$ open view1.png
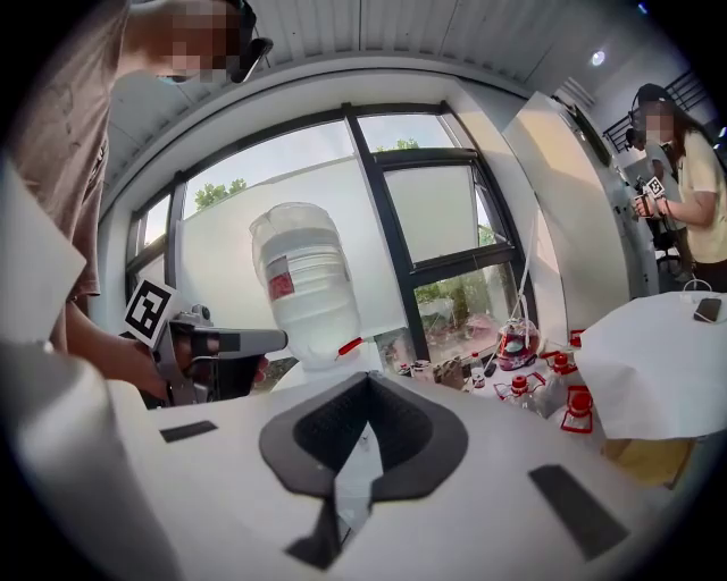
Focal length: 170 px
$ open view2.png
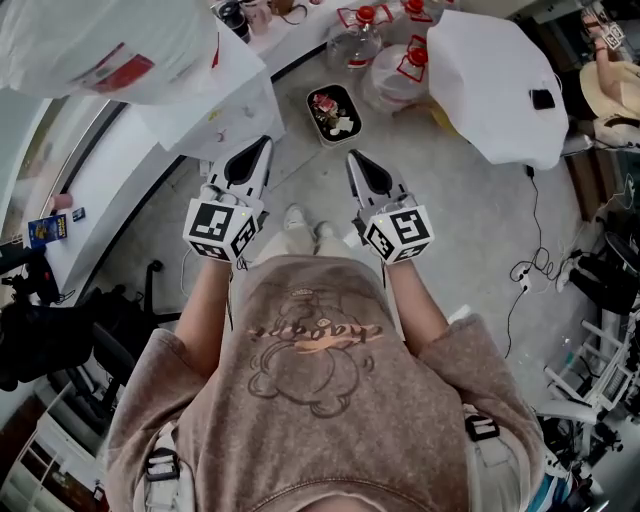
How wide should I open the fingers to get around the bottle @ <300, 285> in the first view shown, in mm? 230 mm
